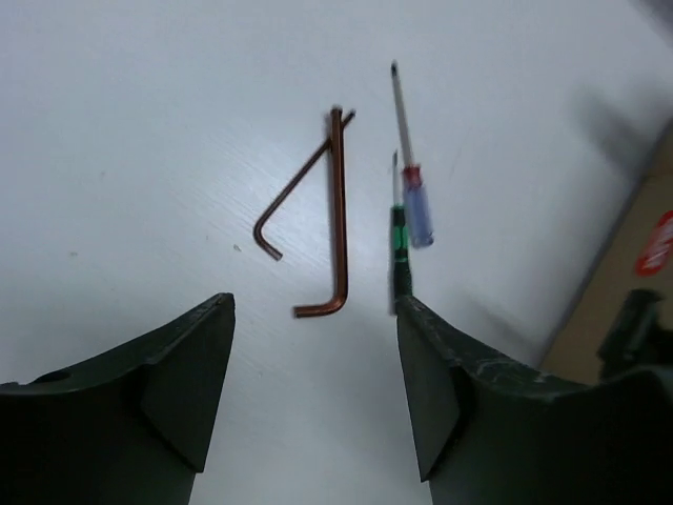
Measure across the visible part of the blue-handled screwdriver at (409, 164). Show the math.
Actual size ≈ 17.3 cm
Opposite edges: (393, 62), (423, 246)
Apparent size = √((423 - 393)² + (246 - 62)²) = 186 px
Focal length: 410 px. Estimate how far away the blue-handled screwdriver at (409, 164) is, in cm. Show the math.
Distance = focal length × actual size / apparent size = 410 × 17.3 / 186 = 38.1 cm
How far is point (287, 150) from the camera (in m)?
0.353
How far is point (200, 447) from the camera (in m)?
0.115
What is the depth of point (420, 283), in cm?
38.2
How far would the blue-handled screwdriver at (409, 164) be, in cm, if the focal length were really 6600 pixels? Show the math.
Distance = focal length × actual size / apparent size = 6600 × 17.3 / 186 = 613.9 cm
